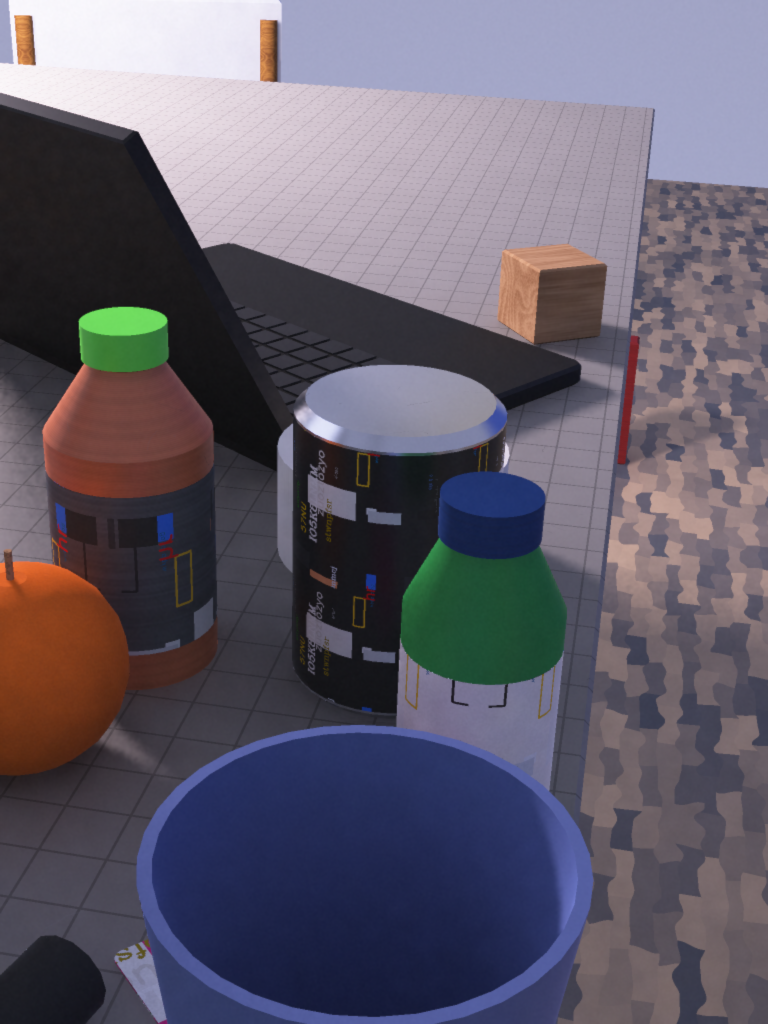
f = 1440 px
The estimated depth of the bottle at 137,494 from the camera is 49cm.
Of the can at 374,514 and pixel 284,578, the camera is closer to the can at 374,514.
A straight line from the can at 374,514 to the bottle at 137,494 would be 8cm long.
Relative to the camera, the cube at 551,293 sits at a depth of 86cm.
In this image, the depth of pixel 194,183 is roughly 120cm.
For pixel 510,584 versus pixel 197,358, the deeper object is pixel 197,358.
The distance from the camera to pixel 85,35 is 225cm.
